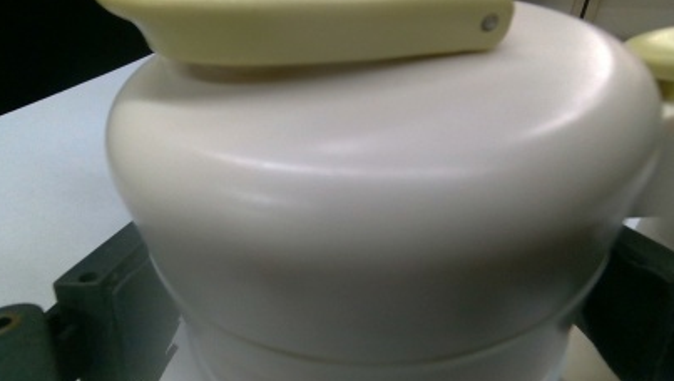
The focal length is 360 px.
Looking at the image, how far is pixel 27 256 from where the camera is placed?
18.4cm

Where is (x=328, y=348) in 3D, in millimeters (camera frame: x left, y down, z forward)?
(1, 24, 54)

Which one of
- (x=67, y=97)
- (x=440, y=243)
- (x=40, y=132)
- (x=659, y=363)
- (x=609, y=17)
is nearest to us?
(x=440, y=243)

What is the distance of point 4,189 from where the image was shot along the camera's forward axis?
0.765 feet

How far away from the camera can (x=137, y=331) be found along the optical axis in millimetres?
66

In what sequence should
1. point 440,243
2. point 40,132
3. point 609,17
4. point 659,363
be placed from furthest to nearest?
1. point 609,17
2. point 40,132
3. point 659,363
4. point 440,243

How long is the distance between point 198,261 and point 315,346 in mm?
22

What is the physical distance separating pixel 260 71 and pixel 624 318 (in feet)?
0.271

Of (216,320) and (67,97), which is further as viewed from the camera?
(67,97)

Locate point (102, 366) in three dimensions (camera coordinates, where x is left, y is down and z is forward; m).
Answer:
(0.041, 0.031, 0.063)

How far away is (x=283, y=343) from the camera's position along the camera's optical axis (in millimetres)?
56

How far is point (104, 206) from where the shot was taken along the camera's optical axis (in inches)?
8.36

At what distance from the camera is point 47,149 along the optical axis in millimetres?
271

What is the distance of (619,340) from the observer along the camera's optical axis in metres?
0.071

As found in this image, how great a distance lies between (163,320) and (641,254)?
9.3cm

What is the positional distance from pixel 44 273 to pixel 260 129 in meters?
0.186

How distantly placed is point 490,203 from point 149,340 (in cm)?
6.7

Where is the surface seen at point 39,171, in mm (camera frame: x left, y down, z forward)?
(206, -13, 247)

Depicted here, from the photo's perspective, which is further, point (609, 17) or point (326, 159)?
point (609, 17)

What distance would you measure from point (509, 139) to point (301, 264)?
33 millimetres

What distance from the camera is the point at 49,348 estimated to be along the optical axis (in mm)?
54

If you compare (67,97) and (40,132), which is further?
(67,97)

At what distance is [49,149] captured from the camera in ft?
0.889
